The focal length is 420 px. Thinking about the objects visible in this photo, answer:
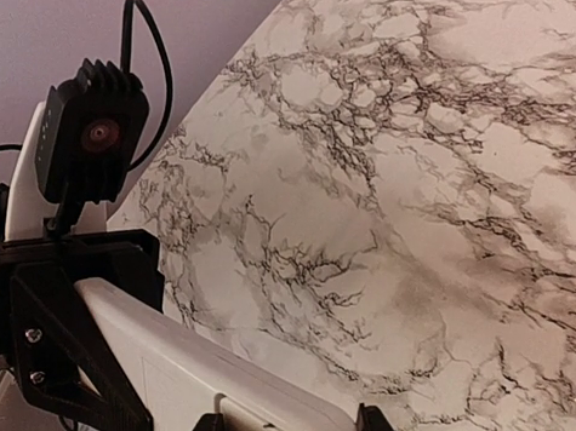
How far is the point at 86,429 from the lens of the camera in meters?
0.409

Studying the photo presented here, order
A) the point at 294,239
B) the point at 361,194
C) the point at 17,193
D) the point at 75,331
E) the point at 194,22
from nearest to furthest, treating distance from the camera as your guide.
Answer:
the point at 75,331 < the point at 17,193 < the point at 361,194 < the point at 294,239 < the point at 194,22

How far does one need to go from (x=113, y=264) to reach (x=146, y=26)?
1.698ft

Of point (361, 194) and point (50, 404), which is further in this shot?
point (361, 194)

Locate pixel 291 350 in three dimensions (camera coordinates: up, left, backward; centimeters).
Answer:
(-10.1, -0.3, -30.2)

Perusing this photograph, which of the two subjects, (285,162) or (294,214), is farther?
(285,162)

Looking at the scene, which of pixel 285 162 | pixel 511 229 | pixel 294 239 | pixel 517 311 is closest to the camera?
pixel 517 311

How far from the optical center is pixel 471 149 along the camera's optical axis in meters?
0.284

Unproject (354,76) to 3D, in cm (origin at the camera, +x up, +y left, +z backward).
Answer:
(13.9, -6.7, -40.0)

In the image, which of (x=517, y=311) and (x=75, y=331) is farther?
(x=517, y=311)

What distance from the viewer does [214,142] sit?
50.6 cm

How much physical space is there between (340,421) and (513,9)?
0.381 meters

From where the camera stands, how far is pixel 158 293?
17.7cm

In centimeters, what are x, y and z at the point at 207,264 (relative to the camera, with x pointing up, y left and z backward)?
(-4.8, 7.9, -40.6)

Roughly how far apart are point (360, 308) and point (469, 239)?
0.089m

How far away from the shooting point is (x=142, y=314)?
127 millimetres

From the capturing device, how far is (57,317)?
0.128 m

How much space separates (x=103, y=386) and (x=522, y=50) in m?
0.361

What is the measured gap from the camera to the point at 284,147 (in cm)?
41.5

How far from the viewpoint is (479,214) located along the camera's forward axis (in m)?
0.260

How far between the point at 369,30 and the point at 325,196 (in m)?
0.206

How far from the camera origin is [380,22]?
417 millimetres

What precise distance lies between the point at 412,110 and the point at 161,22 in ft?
1.425
